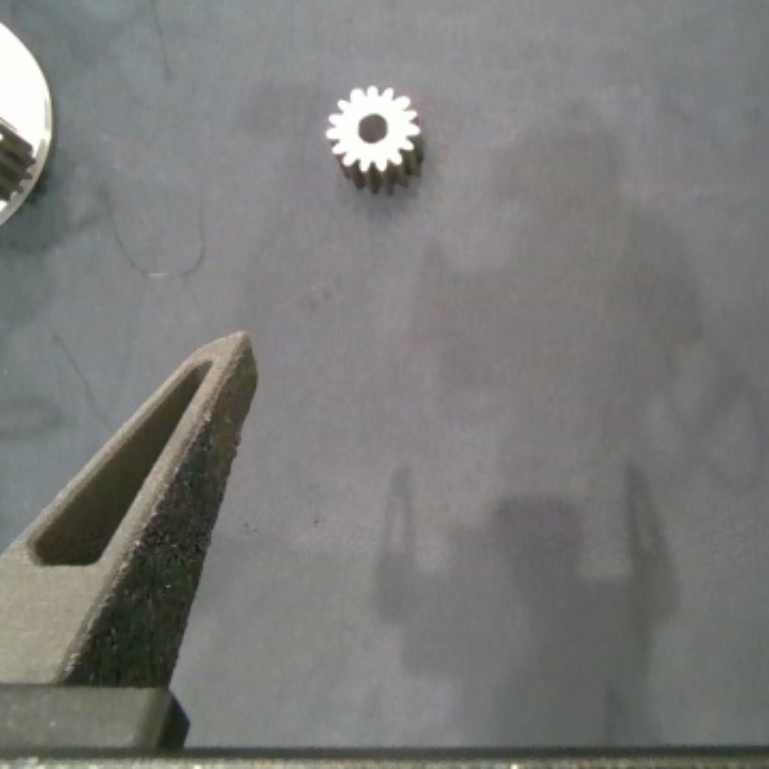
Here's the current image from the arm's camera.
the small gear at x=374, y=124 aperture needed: 40 mm.
